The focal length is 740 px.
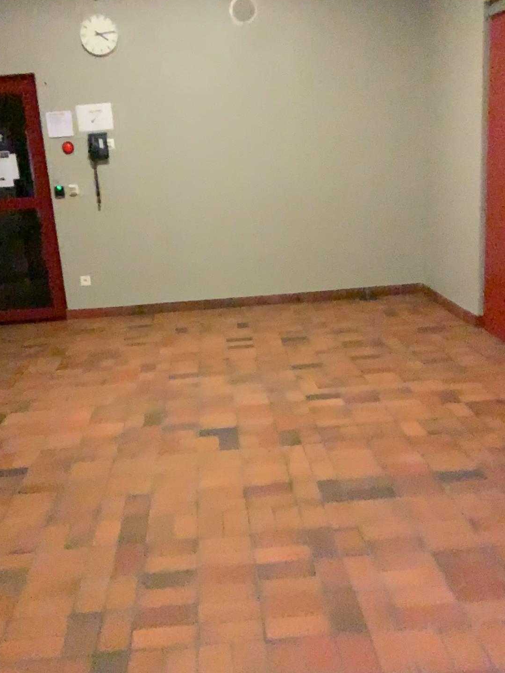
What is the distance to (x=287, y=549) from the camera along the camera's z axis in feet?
8.78

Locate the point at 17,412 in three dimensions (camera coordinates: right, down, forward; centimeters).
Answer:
(-136, 44, 425)

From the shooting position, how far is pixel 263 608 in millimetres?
2336

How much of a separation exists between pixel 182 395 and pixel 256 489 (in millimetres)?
1343

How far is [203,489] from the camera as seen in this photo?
319 cm

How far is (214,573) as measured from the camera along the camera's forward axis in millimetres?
2548

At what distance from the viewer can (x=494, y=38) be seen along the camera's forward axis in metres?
4.82

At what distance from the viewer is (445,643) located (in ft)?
7.01

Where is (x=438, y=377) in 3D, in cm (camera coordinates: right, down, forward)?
(109, 24, 442)

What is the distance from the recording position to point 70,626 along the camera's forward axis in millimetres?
2288

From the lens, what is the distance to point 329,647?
2.14 metres

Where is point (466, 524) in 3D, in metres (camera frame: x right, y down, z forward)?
(0.79, 0.70, 2.78)

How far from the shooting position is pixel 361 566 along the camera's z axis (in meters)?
2.54

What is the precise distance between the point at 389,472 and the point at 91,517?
1285mm
